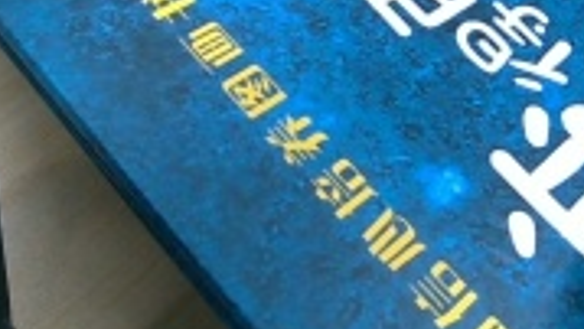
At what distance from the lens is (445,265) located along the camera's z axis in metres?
0.087

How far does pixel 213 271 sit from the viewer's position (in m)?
0.080

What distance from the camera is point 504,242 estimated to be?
3.56 inches

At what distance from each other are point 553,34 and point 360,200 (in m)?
0.048

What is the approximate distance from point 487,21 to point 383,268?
0.157 feet

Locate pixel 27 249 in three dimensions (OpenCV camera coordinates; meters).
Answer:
(-0.047, 0.015, 0.126)

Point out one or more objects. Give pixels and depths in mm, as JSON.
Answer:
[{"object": "blue book", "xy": [445, 14], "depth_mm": 109}]

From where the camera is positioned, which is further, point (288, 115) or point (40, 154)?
point (40, 154)

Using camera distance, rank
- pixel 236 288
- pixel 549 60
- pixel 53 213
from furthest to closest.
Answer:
pixel 53 213 > pixel 549 60 > pixel 236 288

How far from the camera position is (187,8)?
0.099 m

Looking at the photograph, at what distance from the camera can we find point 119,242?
13.1 cm

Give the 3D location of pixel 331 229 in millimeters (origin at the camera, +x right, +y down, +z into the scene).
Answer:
(5, 8, 86)

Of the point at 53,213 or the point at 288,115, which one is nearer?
the point at 288,115

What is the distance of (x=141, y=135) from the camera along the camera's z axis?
87mm

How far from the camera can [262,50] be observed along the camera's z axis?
0.098 meters

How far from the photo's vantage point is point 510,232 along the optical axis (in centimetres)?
9.1

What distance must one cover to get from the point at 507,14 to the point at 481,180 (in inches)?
1.31
